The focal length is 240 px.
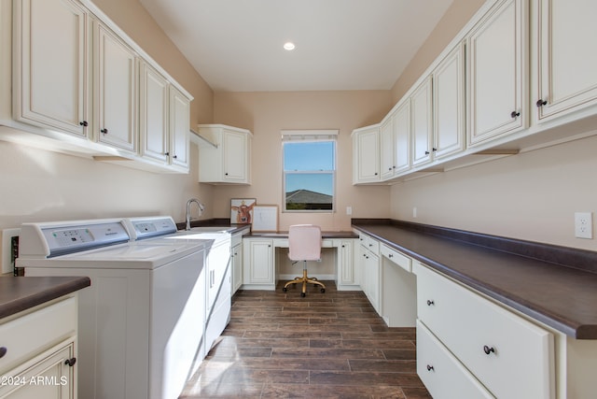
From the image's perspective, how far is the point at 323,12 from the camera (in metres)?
2.29

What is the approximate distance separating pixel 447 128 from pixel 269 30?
6.63 feet

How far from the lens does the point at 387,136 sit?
3061mm

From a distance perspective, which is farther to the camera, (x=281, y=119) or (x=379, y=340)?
(x=281, y=119)

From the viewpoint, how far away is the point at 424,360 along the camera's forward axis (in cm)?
150

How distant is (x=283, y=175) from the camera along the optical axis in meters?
3.91

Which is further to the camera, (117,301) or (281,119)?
(281,119)

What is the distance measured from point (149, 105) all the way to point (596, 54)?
7.82ft

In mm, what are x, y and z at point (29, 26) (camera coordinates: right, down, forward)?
(-1120, -718, 1013)

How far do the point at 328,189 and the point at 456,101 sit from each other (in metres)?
2.46

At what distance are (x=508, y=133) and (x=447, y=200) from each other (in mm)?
1112

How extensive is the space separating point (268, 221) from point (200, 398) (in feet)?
8.19

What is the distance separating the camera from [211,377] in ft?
5.51

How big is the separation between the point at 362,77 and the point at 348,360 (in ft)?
11.1

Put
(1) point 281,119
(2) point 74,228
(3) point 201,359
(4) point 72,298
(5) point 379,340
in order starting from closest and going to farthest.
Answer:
(4) point 72,298
(2) point 74,228
(3) point 201,359
(5) point 379,340
(1) point 281,119

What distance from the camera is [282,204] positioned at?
153 inches

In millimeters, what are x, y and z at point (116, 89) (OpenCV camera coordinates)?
(-1124, -679, 1500)

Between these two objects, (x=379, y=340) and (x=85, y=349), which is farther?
(x=379, y=340)

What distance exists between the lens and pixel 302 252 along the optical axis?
3191mm

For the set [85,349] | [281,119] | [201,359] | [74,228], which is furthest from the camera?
[281,119]

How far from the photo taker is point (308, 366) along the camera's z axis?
1.79 metres

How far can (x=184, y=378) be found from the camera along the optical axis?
60.2 inches

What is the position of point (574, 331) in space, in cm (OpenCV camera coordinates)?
(71, 34, 62)
